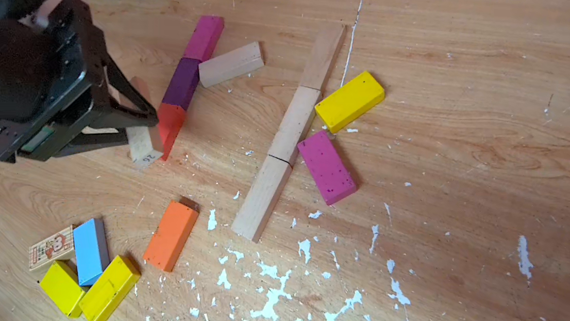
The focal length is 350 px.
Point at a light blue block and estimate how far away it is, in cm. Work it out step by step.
Position in the image: (89, 252)
Opposite edges: (88, 220), (95, 281)
Apparent size = sqrt((95 - 88)^2 + (281 - 220)^2) = 61 px
True size: about 6.3 cm
Depth = focal length * true size / apparent size = 350 * 6.3 / 61 = 36.1 cm
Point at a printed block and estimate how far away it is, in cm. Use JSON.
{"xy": [50, 249], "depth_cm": 38.5}
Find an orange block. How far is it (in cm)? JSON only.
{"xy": [170, 235], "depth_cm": 34.0}
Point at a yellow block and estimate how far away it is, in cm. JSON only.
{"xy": [350, 101], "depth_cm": 32.7}
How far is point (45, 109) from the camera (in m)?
0.230
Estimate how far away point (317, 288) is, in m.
0.291
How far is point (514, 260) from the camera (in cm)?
25.3
